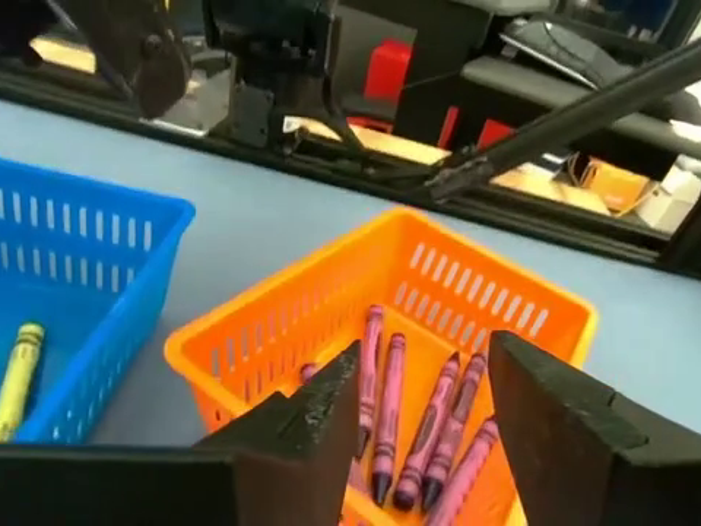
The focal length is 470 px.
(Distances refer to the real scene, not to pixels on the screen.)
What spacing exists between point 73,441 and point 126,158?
229 millimetres

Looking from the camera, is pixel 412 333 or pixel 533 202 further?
pixel 533 202

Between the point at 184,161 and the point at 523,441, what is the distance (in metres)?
0.319

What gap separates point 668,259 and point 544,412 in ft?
1.212

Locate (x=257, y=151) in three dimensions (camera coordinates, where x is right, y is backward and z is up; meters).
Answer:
(-0.069, -0.360, 0.084)

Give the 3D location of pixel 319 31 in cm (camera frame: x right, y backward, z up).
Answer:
(-2.0, -31.0, 15.1)

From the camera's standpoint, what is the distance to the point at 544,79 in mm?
658

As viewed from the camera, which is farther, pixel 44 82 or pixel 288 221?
pixel 44 82

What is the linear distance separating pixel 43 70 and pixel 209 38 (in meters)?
0.183

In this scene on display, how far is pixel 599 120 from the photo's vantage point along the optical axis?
307mm

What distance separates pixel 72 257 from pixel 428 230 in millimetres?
170

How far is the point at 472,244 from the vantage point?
0.239 metres

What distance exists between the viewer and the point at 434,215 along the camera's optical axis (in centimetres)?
35.8

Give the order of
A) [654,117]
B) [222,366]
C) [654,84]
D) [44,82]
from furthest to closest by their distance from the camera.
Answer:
[654,117] → [44,82] → [654,84] → [222,366]

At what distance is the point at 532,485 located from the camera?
0.255 ft

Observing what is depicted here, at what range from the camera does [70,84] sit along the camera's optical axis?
1.310ft

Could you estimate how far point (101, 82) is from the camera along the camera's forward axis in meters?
0.411

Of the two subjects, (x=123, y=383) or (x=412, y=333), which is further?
(x=412, y=333)

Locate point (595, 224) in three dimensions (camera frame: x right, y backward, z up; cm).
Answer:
(21.5, -40.3, 3.4)

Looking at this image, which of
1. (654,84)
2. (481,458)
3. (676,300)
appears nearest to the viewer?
(481,458)

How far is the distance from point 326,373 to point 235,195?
0.261 m

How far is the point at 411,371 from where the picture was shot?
231 mm

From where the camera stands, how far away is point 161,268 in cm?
18.4
